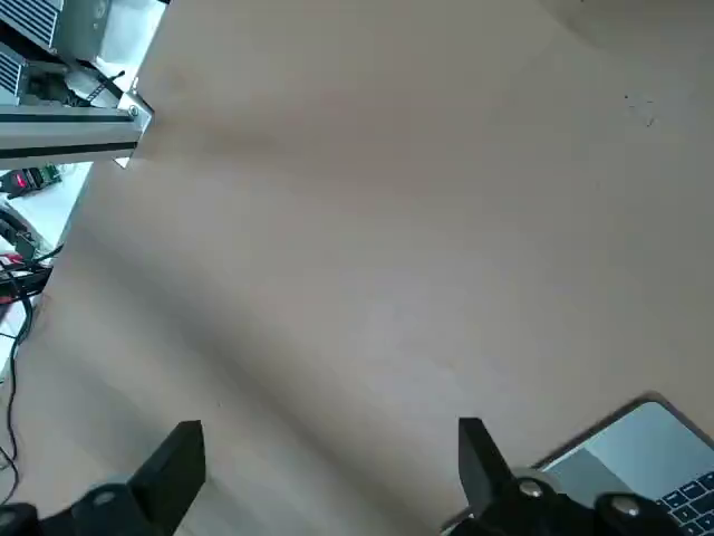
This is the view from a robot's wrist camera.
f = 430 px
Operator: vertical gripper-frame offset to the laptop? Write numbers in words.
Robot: sixteen centimetres down
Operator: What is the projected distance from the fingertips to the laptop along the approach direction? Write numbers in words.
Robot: twenty-five centimetres
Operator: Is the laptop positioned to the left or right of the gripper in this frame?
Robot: right
